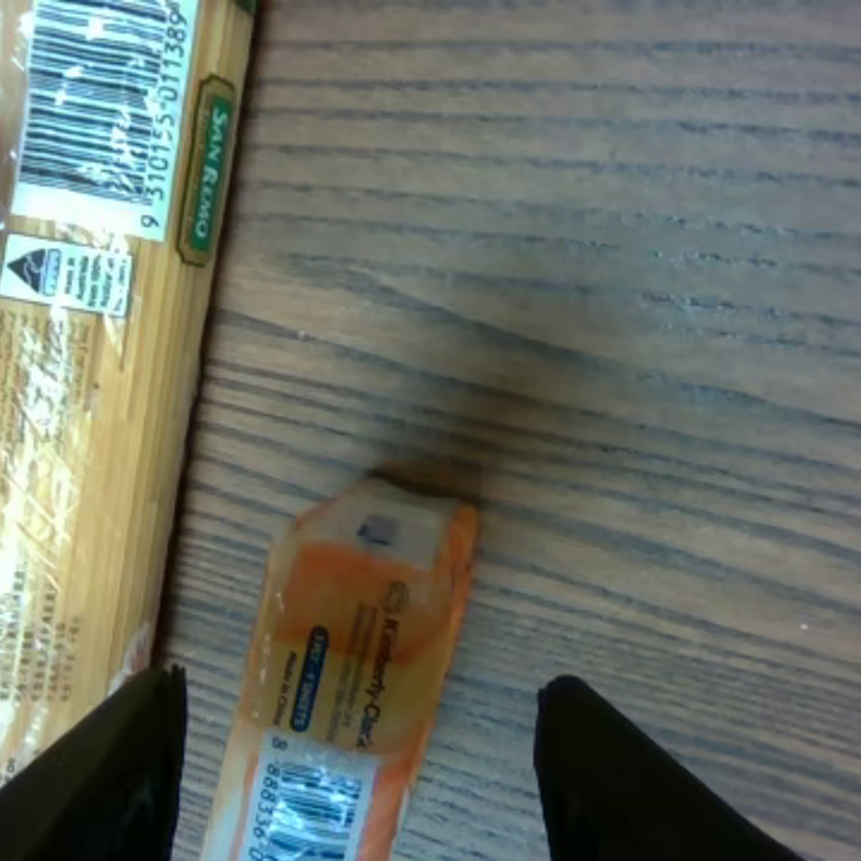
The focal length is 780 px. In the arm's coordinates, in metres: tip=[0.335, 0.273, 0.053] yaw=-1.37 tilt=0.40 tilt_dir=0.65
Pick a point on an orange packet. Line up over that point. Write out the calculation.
Orange packet: pixel (369, 565)
Spot straight below the gripper: (372, 694)
Gap right in the image ≈ -0.001 m
Gap up in the image ≈ 0.016 m
Image right, in the arm's axes = (cos(yaw), sin(yaw)) = (cos(-1.37), sin(-1.37)) = (0.199, -0.980)
Image up, in the arm's axes = (-sin(yaw), cos(yaw)) = (0.980, 0.199)
Move = gap right × image right + gap up × image up = -0.001 × (0.199, -0.980) + 0.016 × (0.980, 0.199) = (0.015, 0.004) m
Target = tip + move = (0.335, 0.273) + (0.015, 0.004) = (0.350, 0.277) m
Length of the move = √(0.015² + 0.004²) = 0.016 m
Lined up to begin with (within 0.02 m)? 0.016 < 0.02, so yes
